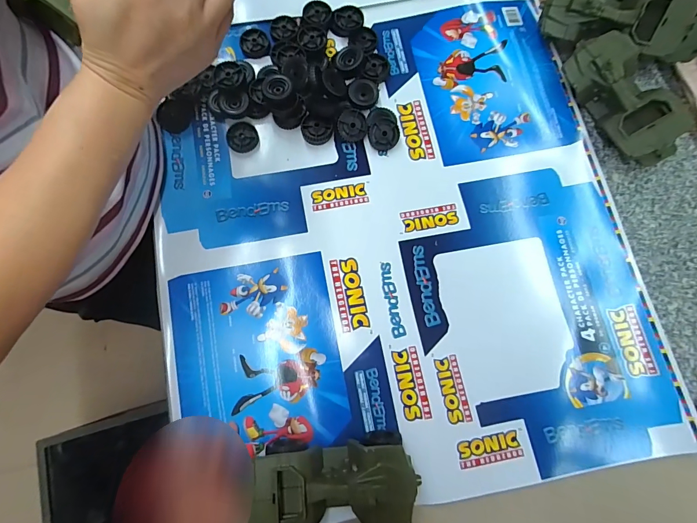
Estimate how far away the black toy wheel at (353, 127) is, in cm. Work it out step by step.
Edge pixels: (351, 108), (351, 143)
True span: about 4.9 cm
Span in the image = 143 - 108 = 35 px
Focal length: about 360 px
Depth = focal length * true span / span in the image = 360 * 4.9 / 35 = 50.4 cm
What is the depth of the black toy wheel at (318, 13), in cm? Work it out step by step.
Edge pixels: (303, 8), (331, 18)
True span: about 4.6 cm
Span in the image = sqrt((331 - 303)^2 + (18 - 8)^2) = 30 px
Depth = focal length * true span / span in the image = 360 * 4.6 / 30 = 55.2 cm
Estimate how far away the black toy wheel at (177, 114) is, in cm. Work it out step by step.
Edge pixels: (156, 116), (194, 116)
True span: about 5.6 cm
Span in the image = 194 - 156 = 38 px
Depth = focal length * true span / span in the image = 360 * 5.6 / 38 = 53.1 cm
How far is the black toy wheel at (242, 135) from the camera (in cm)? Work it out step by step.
Edge pixels: (226, 137), (259, 137)
True span: about 4.8 cm
Span in the image = 259 - 226 = 33 px
Depth = focal length * true span / span in the image = 360 * 4.8 / 33 = 52.4 cm
